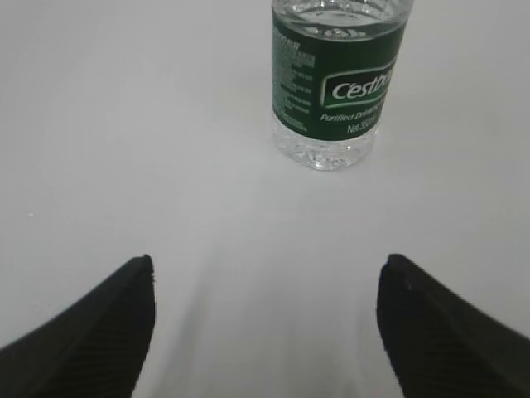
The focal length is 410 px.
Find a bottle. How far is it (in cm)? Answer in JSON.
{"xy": [339, 83], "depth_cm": 17.4}
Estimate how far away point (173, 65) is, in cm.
28.4
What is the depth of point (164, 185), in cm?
21.7
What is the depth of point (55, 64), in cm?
28.8
